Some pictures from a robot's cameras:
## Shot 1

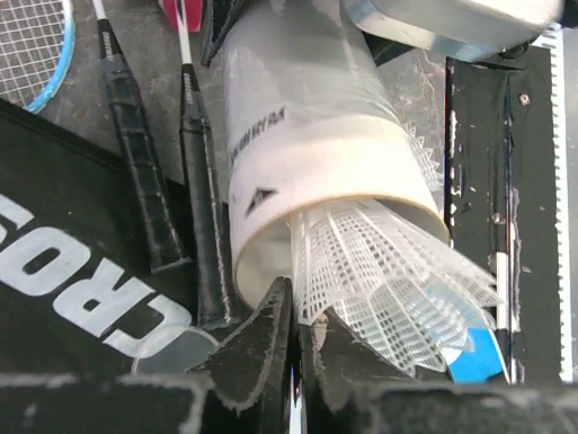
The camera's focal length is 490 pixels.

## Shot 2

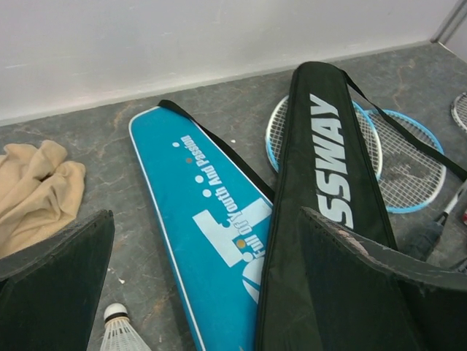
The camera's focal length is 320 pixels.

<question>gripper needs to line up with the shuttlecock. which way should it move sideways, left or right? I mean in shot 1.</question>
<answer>right</answer>
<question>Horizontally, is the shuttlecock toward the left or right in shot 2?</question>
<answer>left</answer>
